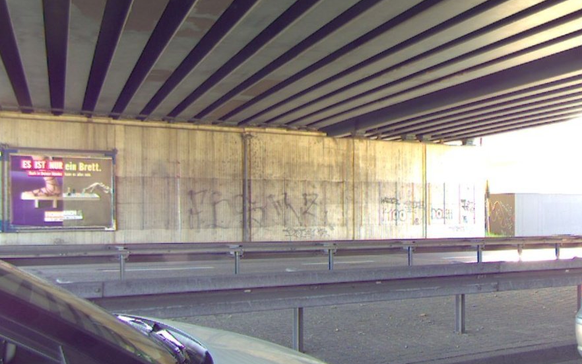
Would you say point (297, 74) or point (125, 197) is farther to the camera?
point (125, 197)

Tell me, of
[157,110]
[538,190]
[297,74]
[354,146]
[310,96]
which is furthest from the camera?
[538,190]

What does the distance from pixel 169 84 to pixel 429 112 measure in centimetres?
1121

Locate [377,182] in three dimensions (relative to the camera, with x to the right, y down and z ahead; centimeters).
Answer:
(416, 2, 3094)

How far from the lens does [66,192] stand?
959 inches

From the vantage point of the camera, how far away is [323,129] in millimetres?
29959

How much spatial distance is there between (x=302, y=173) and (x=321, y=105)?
180 inches

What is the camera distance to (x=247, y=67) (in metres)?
17.9

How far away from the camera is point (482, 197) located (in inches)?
1372

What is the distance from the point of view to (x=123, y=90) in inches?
1028

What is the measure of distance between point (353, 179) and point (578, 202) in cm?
1660

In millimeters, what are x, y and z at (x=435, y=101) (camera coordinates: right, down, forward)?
(5456, -2914, 24455)

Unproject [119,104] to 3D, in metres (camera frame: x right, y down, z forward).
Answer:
(-6.75, -2.94, 26.12)

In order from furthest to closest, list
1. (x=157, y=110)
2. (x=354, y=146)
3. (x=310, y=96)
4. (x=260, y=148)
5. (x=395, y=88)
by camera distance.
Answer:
1. (x=354, y=146)
2. (x=260, y=148)
3. (x=157, y=110)
4. (x=310, y=96)
5. (x=395, y=88)

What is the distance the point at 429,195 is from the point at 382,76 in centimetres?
1459

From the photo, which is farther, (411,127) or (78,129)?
(411,127)

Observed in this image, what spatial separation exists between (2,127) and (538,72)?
59.5 ft

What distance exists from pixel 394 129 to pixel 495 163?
7.59 metres

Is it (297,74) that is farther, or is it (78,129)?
(78,129)

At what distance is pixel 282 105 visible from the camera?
24.9 m

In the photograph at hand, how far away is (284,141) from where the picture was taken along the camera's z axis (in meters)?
28.6

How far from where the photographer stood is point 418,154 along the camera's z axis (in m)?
32.3

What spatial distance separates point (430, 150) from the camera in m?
32.6
